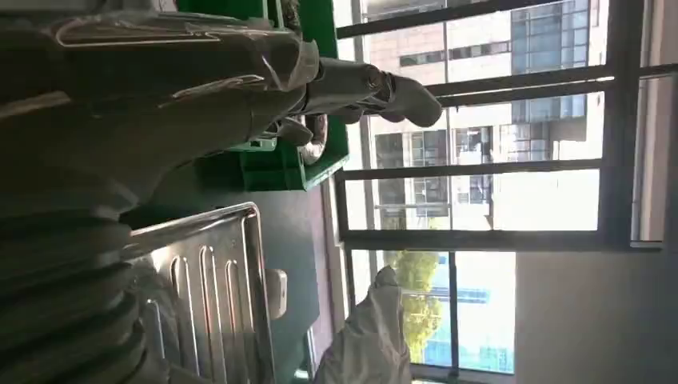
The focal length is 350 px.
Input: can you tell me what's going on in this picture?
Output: it's a sideways view from a robot's wrist, with a dark robotic hand near a plastic crate and a metal tray, and windows looking out on buildings.
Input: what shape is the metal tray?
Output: it looks rectangular with rounded corners.
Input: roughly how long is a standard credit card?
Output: about 8.5 cm
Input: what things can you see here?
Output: robot hand, crate, metal tray, table, windows, buildings, tree
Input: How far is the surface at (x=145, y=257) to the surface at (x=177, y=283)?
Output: about 2.0 inches
